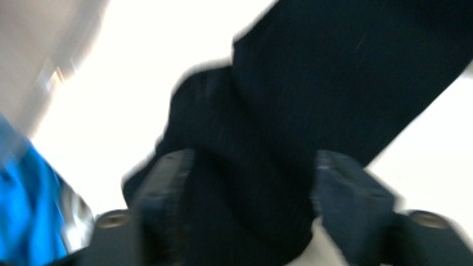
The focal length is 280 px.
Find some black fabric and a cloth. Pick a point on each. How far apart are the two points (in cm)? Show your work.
Black fabric: pixel (346, 64), depth ≈ 12.0 cm
Cloth: pixel (10, 220), depth ≈ 24.2 cm
Offset in the image plane ≈ 26.0 cm
Depth offset = 24.2 − 12.0 = 12.2 cm
Straight-line distance = √(offset in the image plane² + depth offset²) = √(26.0² + 12.2²) = 28.7 cm
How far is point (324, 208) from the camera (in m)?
0.090
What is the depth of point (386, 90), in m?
0.130
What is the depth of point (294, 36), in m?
0.131
